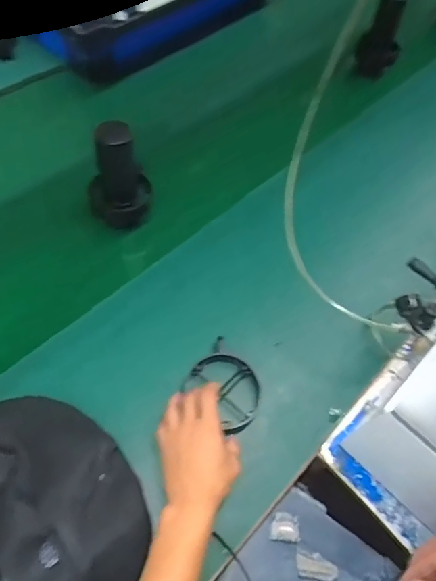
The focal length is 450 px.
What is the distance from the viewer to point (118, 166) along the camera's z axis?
0.624m

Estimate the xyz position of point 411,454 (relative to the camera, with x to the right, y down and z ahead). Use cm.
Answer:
(20.3, 17.2, 46.9)

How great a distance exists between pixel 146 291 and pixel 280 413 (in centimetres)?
26.6

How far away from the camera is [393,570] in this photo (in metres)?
0.543

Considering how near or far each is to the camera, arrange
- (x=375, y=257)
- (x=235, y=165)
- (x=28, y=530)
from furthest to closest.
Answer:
(x=375, y=257)
(x=235, y=165)
(x=28, y=530)

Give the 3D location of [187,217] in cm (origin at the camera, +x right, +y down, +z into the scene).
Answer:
(-6.0, -14.5, 88.0)

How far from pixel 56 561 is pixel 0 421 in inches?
6.43

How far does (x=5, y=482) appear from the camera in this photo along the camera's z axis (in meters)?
0.449

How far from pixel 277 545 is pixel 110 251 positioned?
19.30 inches

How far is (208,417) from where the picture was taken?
19.74 inches

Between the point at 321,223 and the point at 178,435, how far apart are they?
2.324 feet

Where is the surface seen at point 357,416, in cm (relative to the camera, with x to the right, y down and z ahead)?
(18.9, 17.0, 60.4)

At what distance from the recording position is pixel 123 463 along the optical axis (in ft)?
1.685

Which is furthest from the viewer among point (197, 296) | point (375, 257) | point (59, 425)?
point (375, 257)

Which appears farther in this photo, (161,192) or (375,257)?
(375,257)

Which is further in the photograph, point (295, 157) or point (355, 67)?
point (355, 67)

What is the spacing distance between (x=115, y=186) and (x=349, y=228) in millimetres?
582

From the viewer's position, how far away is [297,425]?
1.897 feet

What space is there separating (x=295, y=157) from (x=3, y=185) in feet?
1.456

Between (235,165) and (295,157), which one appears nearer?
(295,157)

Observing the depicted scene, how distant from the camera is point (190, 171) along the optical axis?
85.1cm

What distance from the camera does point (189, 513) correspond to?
433 millimetres

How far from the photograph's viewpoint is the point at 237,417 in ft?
1.827
